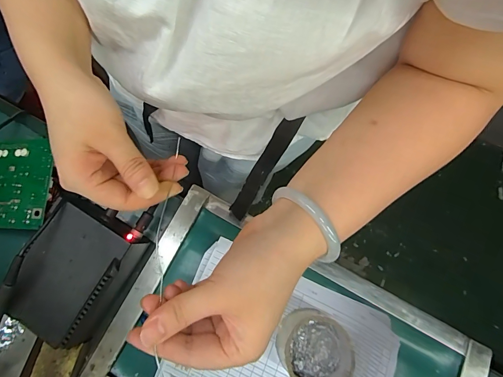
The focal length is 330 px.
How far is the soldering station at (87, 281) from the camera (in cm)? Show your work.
Edges: (116, 217), (38, 336)
True size: about 18.3 cm
Size in the image = sqrt((116 - 38)^2 + (336 - 217)^2) = 142 px
Distance from the camera = focal length * true size / size in the image = 330 * 18.3 / 142 = 42.5 cm
